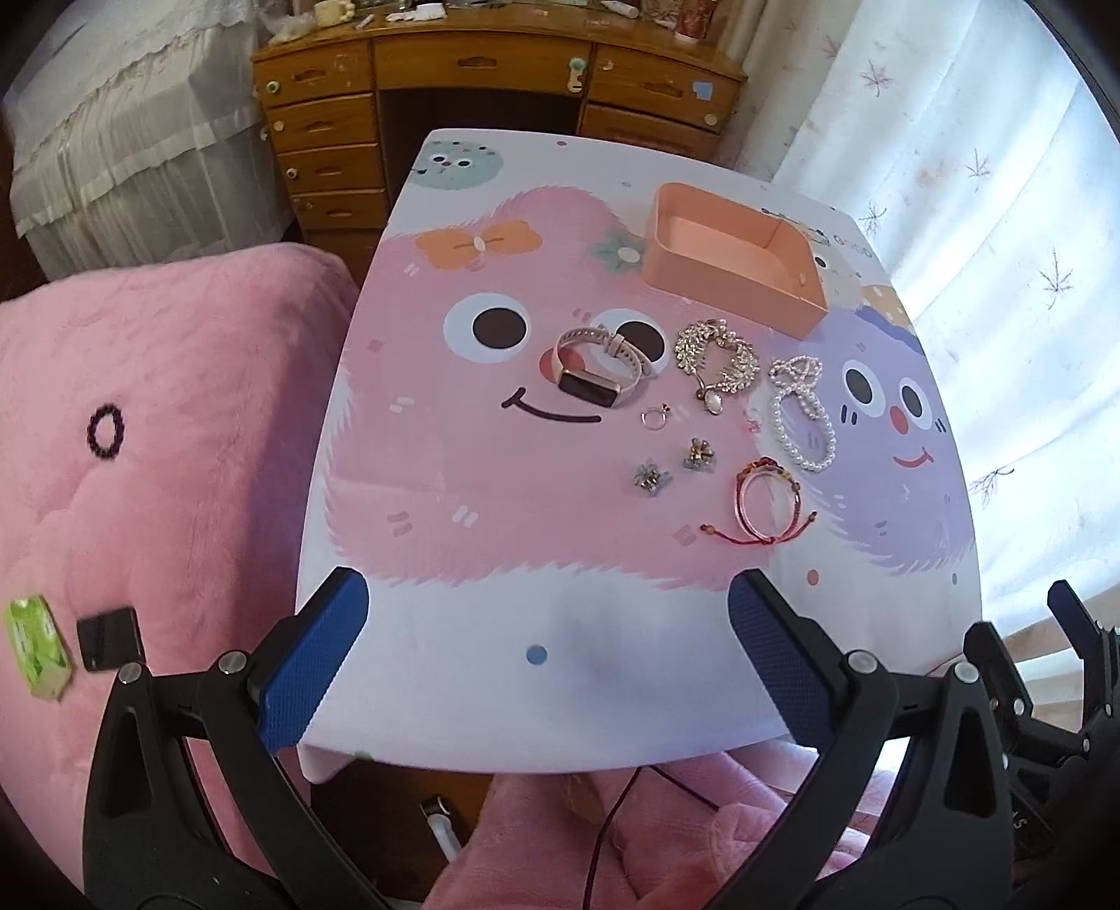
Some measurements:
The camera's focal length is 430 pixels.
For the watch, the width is 70 mm.
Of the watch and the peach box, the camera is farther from the peach box.
